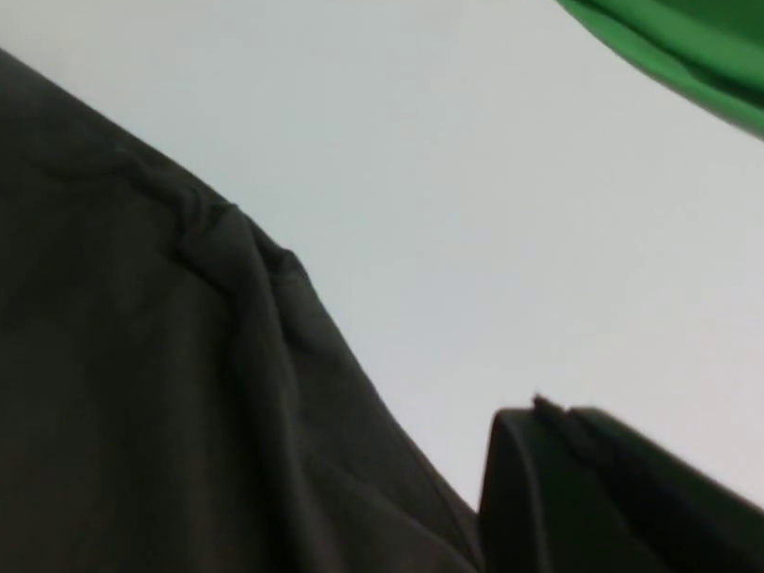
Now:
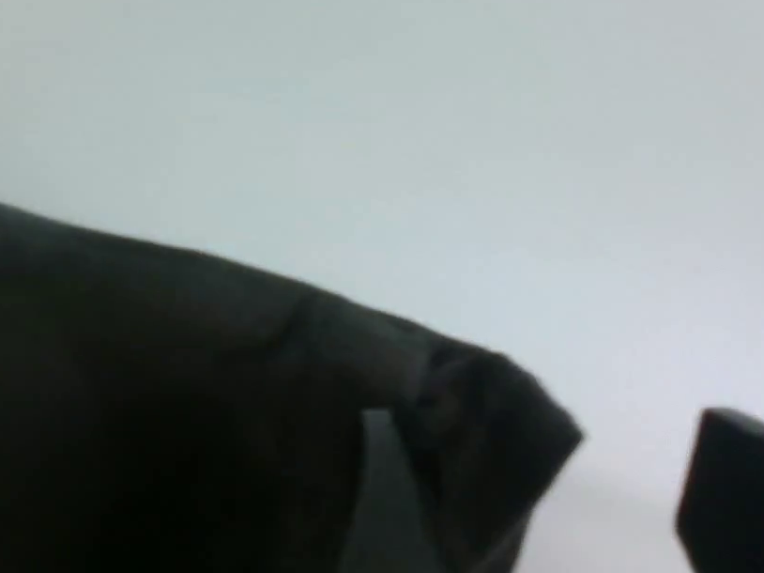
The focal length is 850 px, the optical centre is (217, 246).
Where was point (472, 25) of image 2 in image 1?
[477, 217]
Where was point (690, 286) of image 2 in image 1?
[578, 384]
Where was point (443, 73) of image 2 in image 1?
[458, 236]
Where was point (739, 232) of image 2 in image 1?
[609, 362]
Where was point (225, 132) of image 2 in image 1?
[337, 236]
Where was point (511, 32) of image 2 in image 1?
[497, 225]
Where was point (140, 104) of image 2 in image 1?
[295, 211]
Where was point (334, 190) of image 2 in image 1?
[391, 280]
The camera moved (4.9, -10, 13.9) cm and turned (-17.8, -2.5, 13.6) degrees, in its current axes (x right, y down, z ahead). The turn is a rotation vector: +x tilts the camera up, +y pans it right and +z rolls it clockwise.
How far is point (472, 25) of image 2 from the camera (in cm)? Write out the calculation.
Match in image 1: (477, 217)
Lens distortion: small
Without the rotation = (477, 217) rotated by (17.8, 2.5, -13.6) degrees = (490, -132)
Disparity in y = -132 − 25 = -157 px
Pixels from centre = -132 − 246 = -378 px
Depth = (focal length × move down − pixels from centre × move ahead) / disparity = (850 × (-10) − (-378) × 13.9) / (-157) = (-8500 − (-5254.2)) / (-157) = -3245.8 / (-157) = 20.7 cm
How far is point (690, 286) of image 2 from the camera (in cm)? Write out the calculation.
Match in image 1: (578, 384)
Lens distortion: small
Without the rotation = (578, 384) rotated by (17.8, 2.5, -13.6) degrees = (619, 23)
Disparity in y = 23 − 286 = -263 px
Pixels from centre = 23 − 246 = -223 px
Depth = (focal length × move down − pixels from centre × move ahead) / disparity = (850 × (-10) − (-223) × 13.9) / (-263) = (-8500 − (-3099.7)) / (-263) = -5400.3 / (-263) = 20.5 cm
